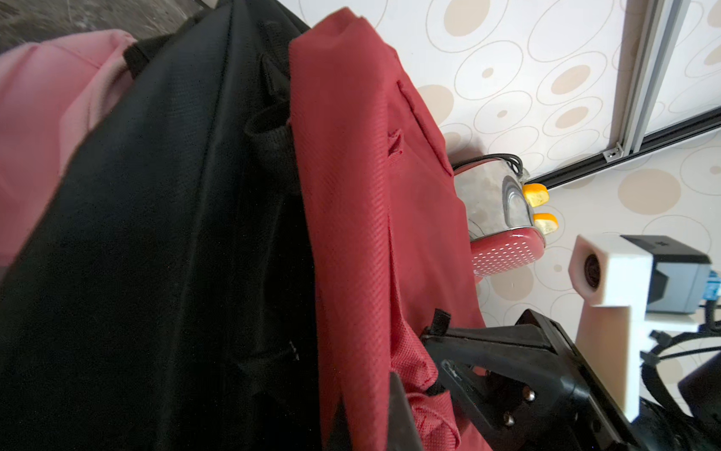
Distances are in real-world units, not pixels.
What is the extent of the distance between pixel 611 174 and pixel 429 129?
68.1cm

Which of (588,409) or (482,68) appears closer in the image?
(588,409)

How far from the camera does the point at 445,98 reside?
1.586ft

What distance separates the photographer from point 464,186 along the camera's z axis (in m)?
0.543

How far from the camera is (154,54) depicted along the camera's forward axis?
115 mm

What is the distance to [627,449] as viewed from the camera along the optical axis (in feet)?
0.416

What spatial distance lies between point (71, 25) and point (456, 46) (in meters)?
0.402

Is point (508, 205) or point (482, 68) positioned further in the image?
point (508, 205)

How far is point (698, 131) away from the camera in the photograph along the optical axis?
0.585 meters

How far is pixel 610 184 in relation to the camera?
67.1 centimetres

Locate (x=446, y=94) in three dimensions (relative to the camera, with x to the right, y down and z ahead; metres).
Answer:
(0.146, -0.207, 0.476)

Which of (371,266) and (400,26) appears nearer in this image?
(371,266)

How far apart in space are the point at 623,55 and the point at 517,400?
0.543 m

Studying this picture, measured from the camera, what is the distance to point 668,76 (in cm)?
47.9

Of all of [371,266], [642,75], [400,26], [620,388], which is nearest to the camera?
[371,266]

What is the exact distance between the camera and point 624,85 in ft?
1.605

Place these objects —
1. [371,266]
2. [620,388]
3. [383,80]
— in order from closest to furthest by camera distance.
[371,266], [383,80], [620,388]

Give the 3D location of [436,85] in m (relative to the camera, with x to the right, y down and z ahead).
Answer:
(0.124, -0.212, 0.457)

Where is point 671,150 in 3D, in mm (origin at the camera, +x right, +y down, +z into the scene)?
(704, -158, 616)

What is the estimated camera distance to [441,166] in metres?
0.300

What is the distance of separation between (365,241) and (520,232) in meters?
0.484

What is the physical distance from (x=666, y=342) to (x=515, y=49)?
41.1cm

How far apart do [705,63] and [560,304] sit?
0.501 meters
